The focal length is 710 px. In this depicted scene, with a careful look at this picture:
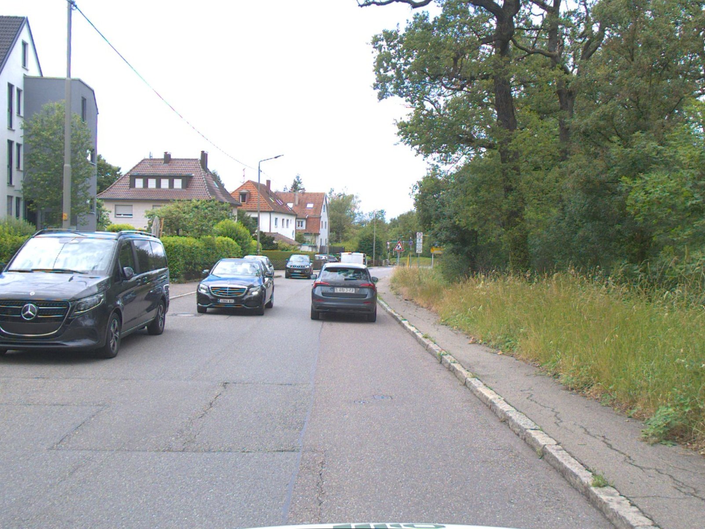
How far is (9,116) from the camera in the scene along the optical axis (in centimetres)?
3825

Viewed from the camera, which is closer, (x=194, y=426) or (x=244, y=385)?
(x=194, y=426)

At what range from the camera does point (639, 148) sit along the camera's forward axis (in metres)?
16.4

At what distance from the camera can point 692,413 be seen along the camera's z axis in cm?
620

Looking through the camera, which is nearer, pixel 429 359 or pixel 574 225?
pixel 429 359

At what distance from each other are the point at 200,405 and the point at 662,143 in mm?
14614

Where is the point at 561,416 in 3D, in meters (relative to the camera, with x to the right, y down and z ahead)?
(2.04, 1.41, 6.96)

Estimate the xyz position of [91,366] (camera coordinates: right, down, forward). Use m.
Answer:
(-3.64, 1.35, 9.95)

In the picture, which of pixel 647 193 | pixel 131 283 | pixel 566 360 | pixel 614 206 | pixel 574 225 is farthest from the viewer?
pixel 574 225

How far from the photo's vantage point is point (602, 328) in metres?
8.60

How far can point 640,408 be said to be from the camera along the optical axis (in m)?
7.24

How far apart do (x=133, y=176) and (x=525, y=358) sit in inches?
2708

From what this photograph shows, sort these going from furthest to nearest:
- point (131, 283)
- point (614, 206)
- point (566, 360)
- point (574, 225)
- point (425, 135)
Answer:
1. point (425, 135)
2. point (574, 225)
3. point (614, 206)
4. point (131, 283)
5. point (566, 360)

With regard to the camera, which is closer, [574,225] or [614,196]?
[614,196]

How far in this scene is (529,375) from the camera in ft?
31.6

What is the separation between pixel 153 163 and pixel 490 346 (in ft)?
226

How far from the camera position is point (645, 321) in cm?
917

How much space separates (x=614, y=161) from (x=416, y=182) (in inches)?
1679

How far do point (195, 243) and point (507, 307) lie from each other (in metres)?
23.7

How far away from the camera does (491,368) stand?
1016 cm

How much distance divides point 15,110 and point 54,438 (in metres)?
37.8

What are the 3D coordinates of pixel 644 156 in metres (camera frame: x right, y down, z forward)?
(6.81, -2.40, 16.56)

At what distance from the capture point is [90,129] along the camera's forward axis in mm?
42742
